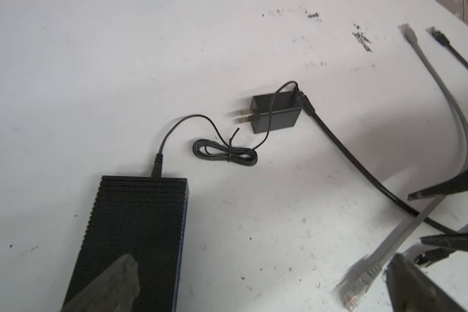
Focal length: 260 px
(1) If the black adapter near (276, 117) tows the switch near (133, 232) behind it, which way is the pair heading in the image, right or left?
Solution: right
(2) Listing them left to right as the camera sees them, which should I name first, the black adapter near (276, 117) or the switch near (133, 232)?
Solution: the switch
